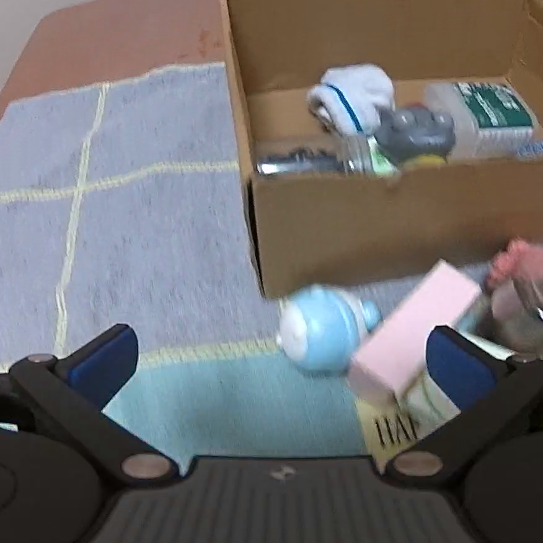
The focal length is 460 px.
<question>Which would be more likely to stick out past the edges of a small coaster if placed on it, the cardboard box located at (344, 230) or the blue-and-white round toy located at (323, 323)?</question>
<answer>the cardboard box</answer>
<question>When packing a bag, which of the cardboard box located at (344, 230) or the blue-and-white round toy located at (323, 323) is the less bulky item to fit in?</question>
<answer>the blue-and-white round toy</answer>
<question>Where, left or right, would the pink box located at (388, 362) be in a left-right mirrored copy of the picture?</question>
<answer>left</answer>
